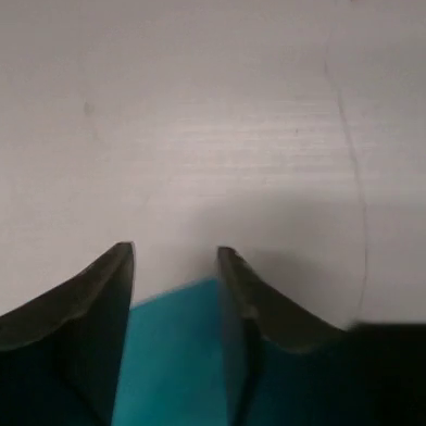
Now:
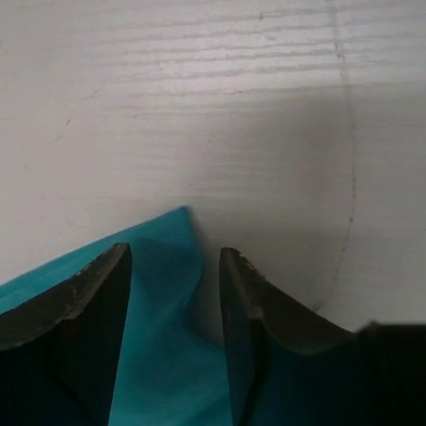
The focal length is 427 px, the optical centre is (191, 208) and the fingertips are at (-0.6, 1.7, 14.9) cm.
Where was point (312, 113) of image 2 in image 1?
[333, 203]
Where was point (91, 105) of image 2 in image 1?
[165, 192]
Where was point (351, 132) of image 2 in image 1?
[363, 219]
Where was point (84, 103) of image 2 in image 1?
[159, 190]
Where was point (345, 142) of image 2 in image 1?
[358, 226]
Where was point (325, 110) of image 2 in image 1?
[343, 201]
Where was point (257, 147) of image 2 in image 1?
[288, 225]
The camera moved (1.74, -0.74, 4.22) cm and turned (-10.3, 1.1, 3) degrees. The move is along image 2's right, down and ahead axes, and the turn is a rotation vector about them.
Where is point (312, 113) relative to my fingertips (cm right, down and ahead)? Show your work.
Same point in image 1: (333, 203)
Lens distortion: small, but the point shifts too little to triangulate reliably
Depth by eye ≈ 13.5 cm
Right of the camera = (x - centre x) * depth / focal length = (312 - 191) * 13.5 / 427 = 3.8 cm
Down from the camera = (y - centre y) * depth / focal length = (113 - 208) * 13.5 / 427 = -3.0 cm
From the fingertips = (right, down, depth) - fingertips = (3.8, -3.0, 13.5) - (-0.6, 1.7, 14.9) = (4.4, -4.7, -1.4) cm
Between the fingers? no
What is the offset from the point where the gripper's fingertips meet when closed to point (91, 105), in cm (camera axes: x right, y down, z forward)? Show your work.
Same point in image 1: (165, 192)
Lens distortion: small
With the camera's turn undone = (165, 192) rotated by (10.3, -1.1, -3) degrees = (153, 115)
Shift in x = 153 - 91 = 62 px
Pixels from centre = 153 - 191 = -38 px
Depth = (focal length * move right - pixels from centre * move ahead) / shift = (427 * 1.74 - (-38) * 4.22) / 62 = (742.98 - (-160.36)) / 62 = 903.34 / 62 = 14.6 cm
Right of the camera = (x - centre x) * depth / focal length = (91 - 191) * 14.6 / 427 = -3.4 cm
Down from the camera = (y - centre y) * depth / focal length = (105 - 208) * 14.6 / 427 = -3.5 cm
From the fingertips = (right, down, depth) - fingertips = (-3.4, -3.5, 14.6) - (-0.6, 1.7, 14.9) = (-2.8, -5.2, -0.3) cm
Between the fingers? no
